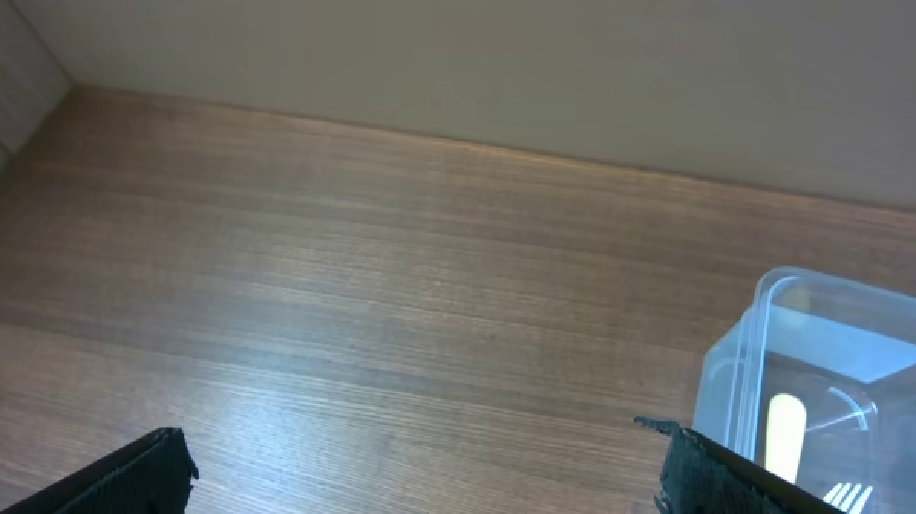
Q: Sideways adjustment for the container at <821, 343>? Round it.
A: 0.26 m right
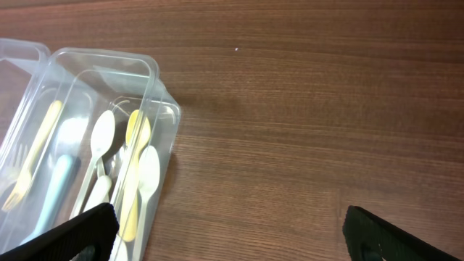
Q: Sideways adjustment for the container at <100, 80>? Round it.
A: 0.17 m left
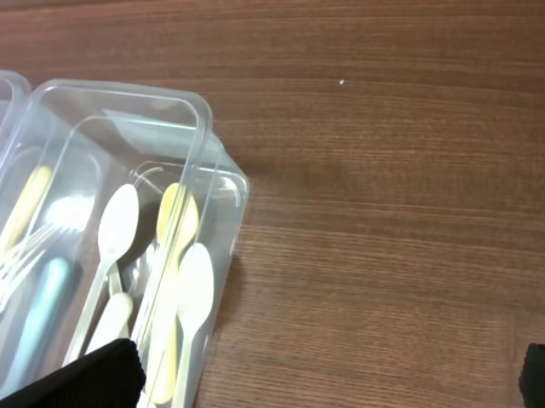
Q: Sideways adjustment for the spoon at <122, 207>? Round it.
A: 0.16 m left
